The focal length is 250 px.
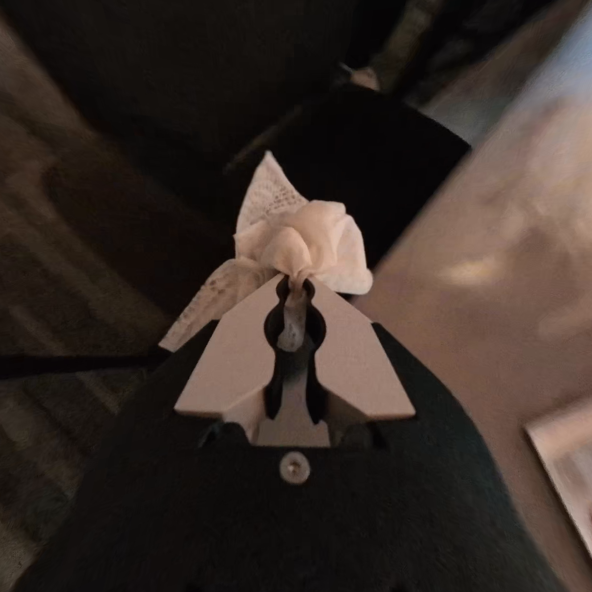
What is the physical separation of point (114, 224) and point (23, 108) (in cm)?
161.9

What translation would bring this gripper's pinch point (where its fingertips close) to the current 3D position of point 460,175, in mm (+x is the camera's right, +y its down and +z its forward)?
(178, -116, 116)

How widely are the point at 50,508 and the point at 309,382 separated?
47.57 inches

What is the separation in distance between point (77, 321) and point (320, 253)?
1.123 m

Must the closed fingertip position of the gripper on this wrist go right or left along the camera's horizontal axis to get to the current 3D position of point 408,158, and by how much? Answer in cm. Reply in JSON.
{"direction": "right", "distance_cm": 20.7}

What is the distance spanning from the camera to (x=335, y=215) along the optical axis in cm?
13.9

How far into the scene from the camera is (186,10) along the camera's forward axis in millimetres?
245

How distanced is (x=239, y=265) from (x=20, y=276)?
4.169 ft

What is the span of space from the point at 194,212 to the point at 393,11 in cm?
119.9

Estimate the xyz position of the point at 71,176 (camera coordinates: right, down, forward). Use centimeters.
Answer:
(-15.9, -8.5, 17.6)

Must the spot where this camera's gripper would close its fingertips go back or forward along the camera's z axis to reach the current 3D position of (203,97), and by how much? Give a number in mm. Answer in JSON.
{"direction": "forward", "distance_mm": 169}

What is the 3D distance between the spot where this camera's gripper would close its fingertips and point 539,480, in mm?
267

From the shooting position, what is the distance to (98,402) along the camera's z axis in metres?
0.848

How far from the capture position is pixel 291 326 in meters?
0.137

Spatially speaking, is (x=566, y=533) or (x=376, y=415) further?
(x=566, y=533)

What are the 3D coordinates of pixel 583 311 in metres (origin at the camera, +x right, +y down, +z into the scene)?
(0.277, 0.015, 0.239)

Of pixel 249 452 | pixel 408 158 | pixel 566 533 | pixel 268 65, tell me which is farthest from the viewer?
pixel 408 158

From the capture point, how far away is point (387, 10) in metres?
0.838

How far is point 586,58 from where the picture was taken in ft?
1.031

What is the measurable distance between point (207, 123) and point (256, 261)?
12.91 inches

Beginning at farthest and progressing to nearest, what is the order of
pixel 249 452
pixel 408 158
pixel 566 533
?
pixel 408 158
pixel 566 533
pixel 249 452

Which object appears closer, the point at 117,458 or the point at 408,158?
the point at 117,458

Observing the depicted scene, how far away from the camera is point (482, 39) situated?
1.021 meters

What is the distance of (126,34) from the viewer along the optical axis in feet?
0.742

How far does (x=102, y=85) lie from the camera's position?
0.777ft

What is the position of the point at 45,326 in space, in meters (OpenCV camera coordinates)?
(-0.901, 0.108, 0.894)
